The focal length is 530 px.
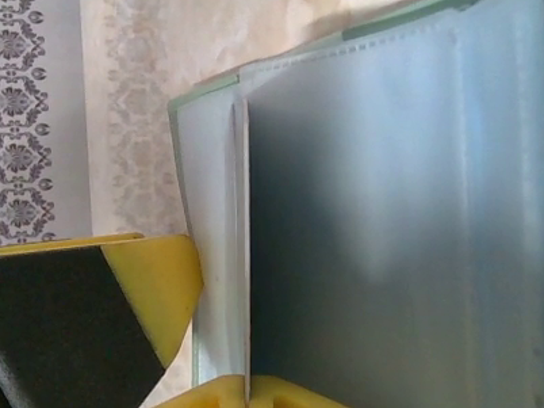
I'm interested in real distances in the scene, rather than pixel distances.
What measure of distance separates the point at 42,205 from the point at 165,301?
0.486 meters

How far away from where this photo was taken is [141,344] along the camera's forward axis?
13.0 centimetres

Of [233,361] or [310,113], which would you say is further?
[233,361]

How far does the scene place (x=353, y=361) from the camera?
88 millimetres

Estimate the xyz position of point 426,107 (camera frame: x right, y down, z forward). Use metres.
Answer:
(0.020, -0.012, 0.069)

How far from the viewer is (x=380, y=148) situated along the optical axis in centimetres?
7.8

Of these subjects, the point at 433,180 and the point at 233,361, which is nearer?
the point at 433,180

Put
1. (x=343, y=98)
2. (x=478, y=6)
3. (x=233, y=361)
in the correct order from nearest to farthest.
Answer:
(x=478, y=6)
(x=343, y=98)
(x=233, y=361)

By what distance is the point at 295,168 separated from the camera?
0.100 m

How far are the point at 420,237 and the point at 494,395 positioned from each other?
0.021 metres

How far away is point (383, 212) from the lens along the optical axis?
78 mm

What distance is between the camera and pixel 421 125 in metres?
0.070

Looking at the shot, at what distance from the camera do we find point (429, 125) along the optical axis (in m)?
0.069

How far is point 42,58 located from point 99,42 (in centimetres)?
20.5

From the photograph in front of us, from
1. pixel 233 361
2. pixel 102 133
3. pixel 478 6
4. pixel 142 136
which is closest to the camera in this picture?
pixel 478 6

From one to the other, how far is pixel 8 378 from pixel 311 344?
0.227 feet

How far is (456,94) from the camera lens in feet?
0.212

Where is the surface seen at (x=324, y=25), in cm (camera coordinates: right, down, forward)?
(1.0, -3.3, 10.0)

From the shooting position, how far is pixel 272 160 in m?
0.108

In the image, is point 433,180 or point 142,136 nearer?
point 433,180

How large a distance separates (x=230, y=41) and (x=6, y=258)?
0.079 meters

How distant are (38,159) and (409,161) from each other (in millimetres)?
562

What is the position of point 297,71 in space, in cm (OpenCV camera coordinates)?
(0.5, -2.4, 9.8)
